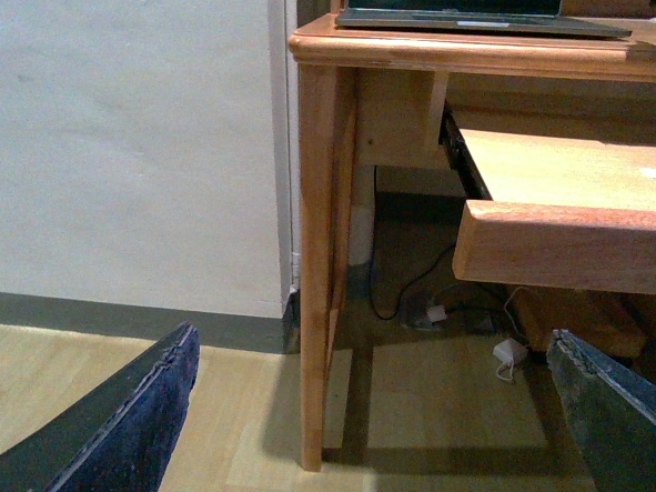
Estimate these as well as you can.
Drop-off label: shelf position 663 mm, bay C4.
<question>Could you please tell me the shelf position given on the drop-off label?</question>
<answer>The shelf position on the label is 663 mm.</answer>
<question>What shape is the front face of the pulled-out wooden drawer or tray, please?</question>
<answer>Its front face is a long rectangle.</answer>
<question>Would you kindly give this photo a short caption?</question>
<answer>Wooden desk with cables on the floor underneath</answer>
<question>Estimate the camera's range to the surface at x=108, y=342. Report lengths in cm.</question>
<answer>107</answer>
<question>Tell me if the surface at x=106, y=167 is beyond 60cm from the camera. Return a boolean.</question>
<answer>true</answer>
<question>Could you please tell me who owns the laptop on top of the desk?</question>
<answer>I'm afraid the photo can't tell me who owns the laptop.</answer>
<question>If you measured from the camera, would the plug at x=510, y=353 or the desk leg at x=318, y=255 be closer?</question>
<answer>desk leg</answer>
